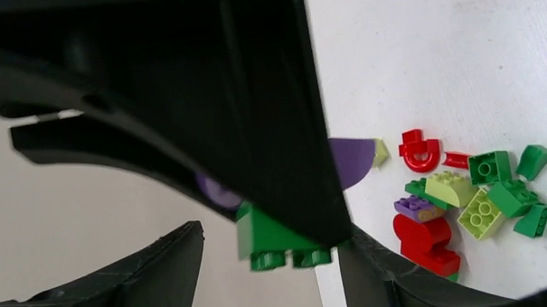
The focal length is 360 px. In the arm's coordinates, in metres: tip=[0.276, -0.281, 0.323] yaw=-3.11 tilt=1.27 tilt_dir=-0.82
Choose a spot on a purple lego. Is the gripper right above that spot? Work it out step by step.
Purple lego: at (418, 209)
Spot straight below the gripper: right of the picture
Offset right in the picture ≈ -0.157 m
Offset up in the picture ≈ -0.027 m
Picture right, in the arm's axes = (cos(yaw), sin(yaw)) = (cos(-3.11), sin(-3.11)) = (-1.000, -0.032)
Picture up, in the arm's axes = (-sin(yaw), cos(yaw)) = (0.032, -1.000)
Move = offset right × picture right + offset up × picture up = -0.157 × (-1.000, -0.032) + (-0.027) × (0.032, -1.000) = (0.156, 0.032) m
Target = tip + move = (0.276, -0.281) + (0.156, 0.032) = (0.432, -0.249) m
Length of the move = √(0.156² + 0.032²) = 0.159 m
Lined up (within 0.02 m)? 0.159 ≥ 0.02, so no
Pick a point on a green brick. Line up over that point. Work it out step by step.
Green brick: at (510, 195)
Spot straight below the gripper: right of the picture
Offset right in the picture ≈ -0.070 m
Offset up in the picture ≈ -0.006 m
Picture right, in the arm's axes = (cos(yaw), sin(yaw)) = (cos(-3.11), sin(-3.11)) = (-1.000, -0.032)
Picture up, in the arm's axes = (-sin(yaw), cos(yaw)) = (0.032, -1.000)
Move = offset right × picture right + offset up × picture up = -0.070 × (-1.000, -0.032) + (-0.006) × (0.032, -1.000) = (0.070, 0.008) m
Target = tip + move = (0.276, -0.281) + (0.070, 0.008) = (0.346, -0.273) m
Length of the move = √(0.070² + 0.008²) = 0.070 m
Lined up to begin with (within 0.02 m)? 0.070 ≥ 0.02, so no
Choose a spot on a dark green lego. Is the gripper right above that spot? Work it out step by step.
Dark green lego: at (490, 168)
Spot straight below the gripper: right of the picture
Offset right in the picture ≈ -0.095 m
Offset up in the picture ≈ 0.019 m
Picture right, in the arm's axes = (cos(yaw), sin(yaw)) = (cos(-3.11), sin(-3.11)) = (-1.000, -0.032)
Picture up, in the arm's axes = (-sin(yaw), cos(yaw)) = (0.032, -1.000)
Move = offset right × picture right + offset up × picture up = -0.095 × (-1.000, -0.032) + 0.019 × (0.032, -1.000) = (0.096, -0.016) m
Target = tip + move = (0.276, -0.281) + (0.096, -0.016) = (0.372, -0.297) m
Length of the move = √(0.096² + (-0.016)²) = 0.097 m
Lined up (within 0.02 m)? 0.097 ≥ 0.02, so no
